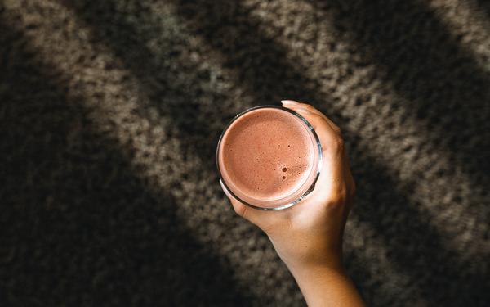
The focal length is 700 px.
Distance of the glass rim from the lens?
Approximately 0.566 m.
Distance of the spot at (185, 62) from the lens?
Approximately 0.715 m.
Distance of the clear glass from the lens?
Approximately 0.568 m.
